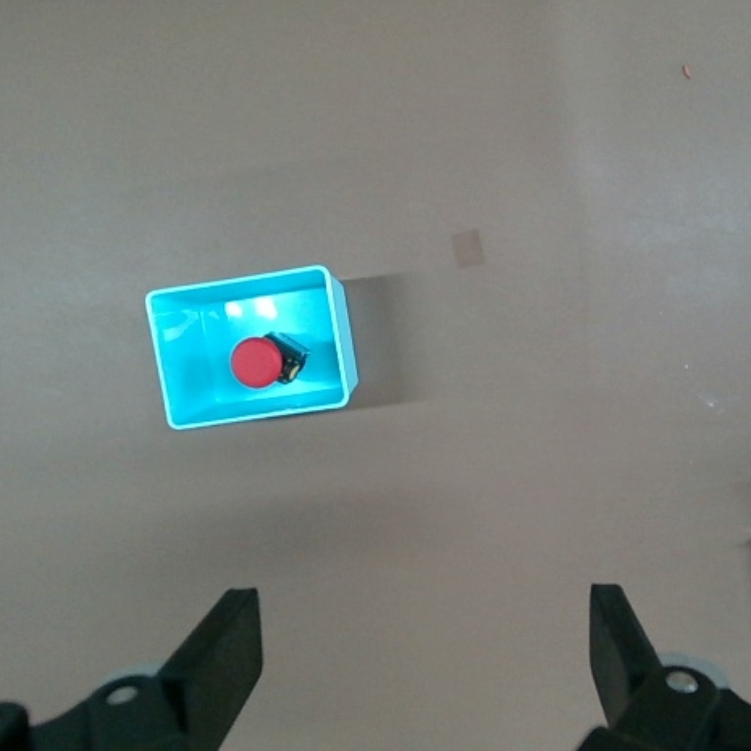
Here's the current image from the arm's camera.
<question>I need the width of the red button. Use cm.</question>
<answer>3.7 centimetres</answer>
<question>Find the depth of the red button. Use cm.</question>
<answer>46.5 centimetres</answer>
